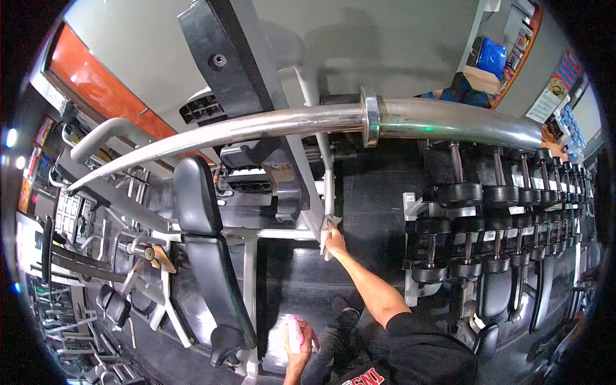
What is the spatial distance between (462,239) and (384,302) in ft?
2.084

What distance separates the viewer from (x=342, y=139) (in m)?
1.236

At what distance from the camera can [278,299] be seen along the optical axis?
4.168ft

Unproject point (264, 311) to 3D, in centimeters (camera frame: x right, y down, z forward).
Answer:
(-31.5, 83.7, 124.7)

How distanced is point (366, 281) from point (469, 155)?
0.574 m

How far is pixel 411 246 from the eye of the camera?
2.497 feet

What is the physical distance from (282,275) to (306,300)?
9.87 inches

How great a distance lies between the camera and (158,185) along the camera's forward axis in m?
1.859

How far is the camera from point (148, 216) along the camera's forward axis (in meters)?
1.659

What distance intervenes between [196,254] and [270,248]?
590 mm

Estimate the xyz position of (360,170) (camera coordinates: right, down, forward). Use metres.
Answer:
(0.395, -0.203, 1.439)

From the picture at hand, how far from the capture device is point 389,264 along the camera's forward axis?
1.192m

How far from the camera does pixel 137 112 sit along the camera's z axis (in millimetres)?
804

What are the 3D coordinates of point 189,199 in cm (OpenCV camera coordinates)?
(-54.8, 1.1, 79.6)

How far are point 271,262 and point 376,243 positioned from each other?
745mm

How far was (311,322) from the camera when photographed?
3.986 ft

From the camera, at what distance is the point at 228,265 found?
0.896 meters

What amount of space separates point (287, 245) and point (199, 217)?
71.7 centimetres
